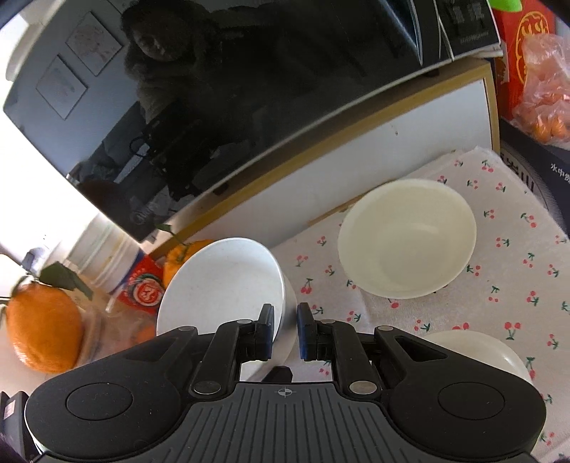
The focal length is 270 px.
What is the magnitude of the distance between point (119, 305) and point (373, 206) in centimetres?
31.0

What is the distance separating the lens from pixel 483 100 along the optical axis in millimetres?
231

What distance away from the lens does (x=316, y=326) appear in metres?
0.101

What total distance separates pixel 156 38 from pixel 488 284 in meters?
0.332

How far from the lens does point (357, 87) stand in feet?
0.620

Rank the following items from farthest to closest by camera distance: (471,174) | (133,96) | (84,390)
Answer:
1. (471,174)
2. (133,96)
3. (84,390)

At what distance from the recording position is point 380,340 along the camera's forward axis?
8.1cm

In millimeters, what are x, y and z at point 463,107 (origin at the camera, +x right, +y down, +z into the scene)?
(218, -170, 240)

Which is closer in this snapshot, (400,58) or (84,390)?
(84,390)

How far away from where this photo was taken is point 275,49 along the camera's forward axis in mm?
166

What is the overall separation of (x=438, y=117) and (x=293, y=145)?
180mm

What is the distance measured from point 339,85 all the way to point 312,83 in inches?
0.88

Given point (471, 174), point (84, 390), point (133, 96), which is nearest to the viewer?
point (84, 390)

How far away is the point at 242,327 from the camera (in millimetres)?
94

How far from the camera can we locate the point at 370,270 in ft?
0.741

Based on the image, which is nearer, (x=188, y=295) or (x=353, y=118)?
(x=188, y=295)

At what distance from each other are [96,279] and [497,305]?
0.410 metres

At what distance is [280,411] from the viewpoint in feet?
0.160

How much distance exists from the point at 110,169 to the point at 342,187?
255 millimetres

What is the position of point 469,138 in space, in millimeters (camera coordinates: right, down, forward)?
(242, -142, 269)

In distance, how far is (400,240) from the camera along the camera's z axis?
24.2 centimetres

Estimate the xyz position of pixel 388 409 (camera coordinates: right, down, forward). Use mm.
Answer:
(23, 36, 48)

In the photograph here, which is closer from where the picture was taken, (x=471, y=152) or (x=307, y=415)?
(x=307, y=415)
